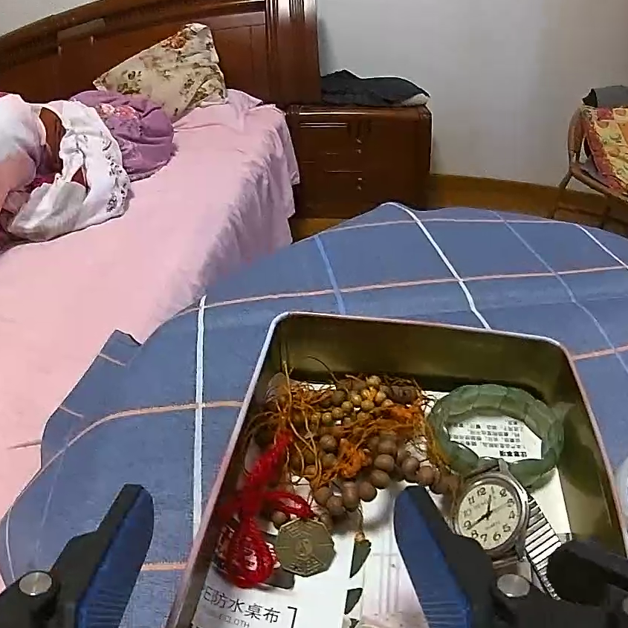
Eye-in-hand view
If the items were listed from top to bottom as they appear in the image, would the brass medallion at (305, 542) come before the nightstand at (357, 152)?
no

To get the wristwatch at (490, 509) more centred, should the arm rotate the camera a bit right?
yes

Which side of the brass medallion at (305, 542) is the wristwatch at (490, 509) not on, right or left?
left

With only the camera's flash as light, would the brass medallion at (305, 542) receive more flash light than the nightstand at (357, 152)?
yes

